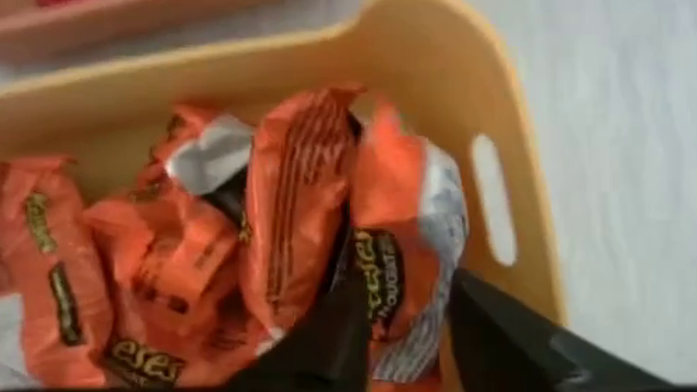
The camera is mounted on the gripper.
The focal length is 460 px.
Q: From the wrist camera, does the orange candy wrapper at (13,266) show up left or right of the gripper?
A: left
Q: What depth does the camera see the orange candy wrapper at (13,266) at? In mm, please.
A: 106
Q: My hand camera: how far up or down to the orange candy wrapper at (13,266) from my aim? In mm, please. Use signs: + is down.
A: -8
